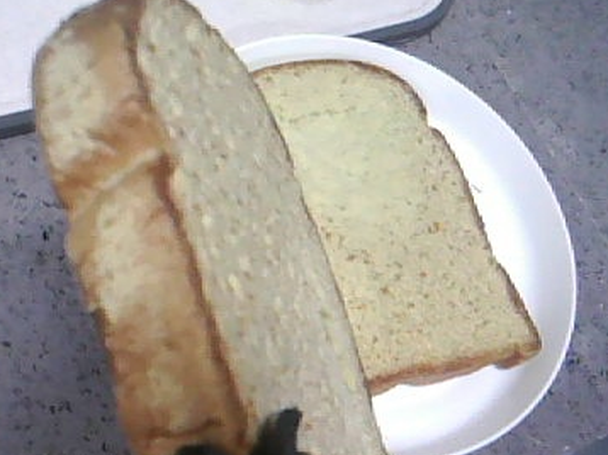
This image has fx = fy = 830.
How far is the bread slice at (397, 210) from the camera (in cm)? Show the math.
Actual size ~ 13.8 cm
Edge pixels: (343, 61), (458, 373)
Size in the image = sqrt((458 - 343)**2 + (373 - 61)**2) = 333 px
Depth = focal length * actual size / size in the image = 830 * 13.8 / 333 = 34.4 cm
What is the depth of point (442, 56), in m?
0.395
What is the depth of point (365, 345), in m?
0.303
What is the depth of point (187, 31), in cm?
14.1
